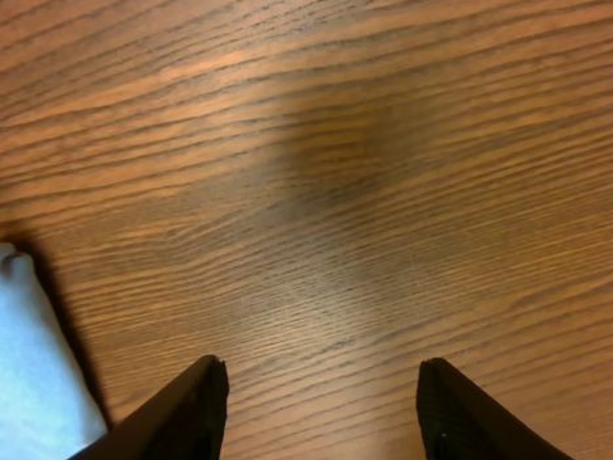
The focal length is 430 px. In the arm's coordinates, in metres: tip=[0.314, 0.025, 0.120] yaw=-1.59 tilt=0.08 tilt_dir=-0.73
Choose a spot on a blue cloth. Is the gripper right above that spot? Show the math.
Blue cloth: pixel (0, 404)
Where the gripper would land: (308, 202)
Gap right in the picture: about -0.183 m
Gap up in the picture: about -0.125 m
Picture right, in the arm's axes = (cos(yaw), sin(yaw)) = (cos(-1.59), sin(-1.59)) = (-0.019, -1.000)
Picture up, in the arm's axes = (-sin(yaw), cos(yaw)) = (1.000, -0.019)
Move = gap right * picture right + gap up * picture up = -0.183 * (-0.019, -1.000) + (-0.125) * (1.000, -0.019) = (-0.122, 0.185) m
Target = tip + move = (0.314, 0.025) + (-0.122, 0.185) = (0.192, 0.210) m
Length of the move = sqrt((-0.122)^2 + 0.185^2) = 0.222 m
Lined up (within 0.02 m)? 0.222 >= 0.02, so no
